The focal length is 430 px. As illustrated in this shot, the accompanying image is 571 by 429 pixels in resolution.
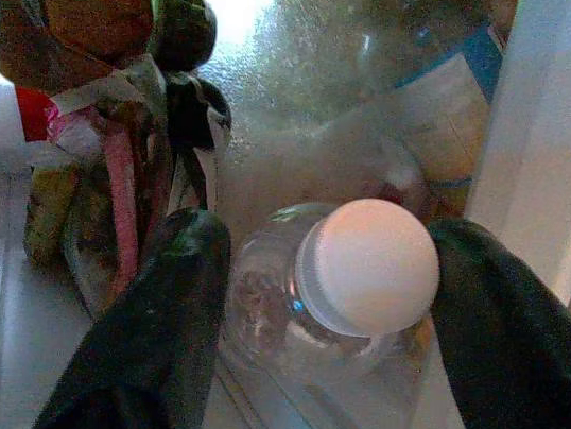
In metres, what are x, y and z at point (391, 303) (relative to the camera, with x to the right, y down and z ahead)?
(0.022, 0.018, 0.088)

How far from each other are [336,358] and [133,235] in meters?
0.267

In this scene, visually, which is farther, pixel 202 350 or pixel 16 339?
pixel 16 339

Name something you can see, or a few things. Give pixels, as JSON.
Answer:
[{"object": "clear bottle", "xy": [305, 310]}]

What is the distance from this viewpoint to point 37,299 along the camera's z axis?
389 mm

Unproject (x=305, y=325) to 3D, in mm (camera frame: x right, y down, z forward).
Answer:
(5, 27, 106)

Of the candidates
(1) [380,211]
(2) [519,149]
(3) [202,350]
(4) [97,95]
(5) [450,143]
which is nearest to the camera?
(3) [202,350]

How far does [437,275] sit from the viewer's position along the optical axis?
9.1cm

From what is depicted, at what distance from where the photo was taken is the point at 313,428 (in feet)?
0.797

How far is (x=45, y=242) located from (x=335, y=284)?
1.298 feet

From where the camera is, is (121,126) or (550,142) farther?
(121,126)

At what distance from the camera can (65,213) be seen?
38.2 centimetres

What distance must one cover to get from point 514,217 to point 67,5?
275 mm

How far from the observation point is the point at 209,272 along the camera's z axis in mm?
78

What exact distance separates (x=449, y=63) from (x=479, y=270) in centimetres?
18.8

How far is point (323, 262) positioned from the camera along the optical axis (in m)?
0.090

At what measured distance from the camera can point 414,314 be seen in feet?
0.290

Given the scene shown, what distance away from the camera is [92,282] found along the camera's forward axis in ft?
1.219
